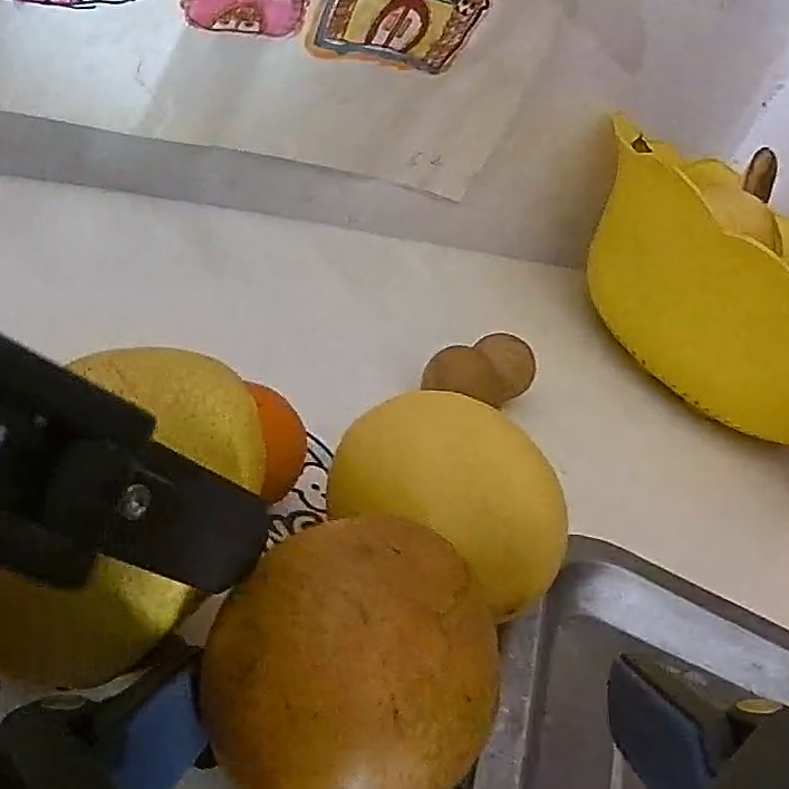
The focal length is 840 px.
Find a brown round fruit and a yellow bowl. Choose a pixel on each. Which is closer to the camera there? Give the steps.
Brown round fruit: pixel (352, 662), depth ≈ 11.6 cm
Yellow bowl: pixel (754, 345), depth ≈ 35.1 cm
Depths: 11.6 < 35.1
Closer to the camera: brown round fruit
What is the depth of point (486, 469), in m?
0.184
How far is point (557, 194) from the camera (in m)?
0.441
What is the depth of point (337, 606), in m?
0.121
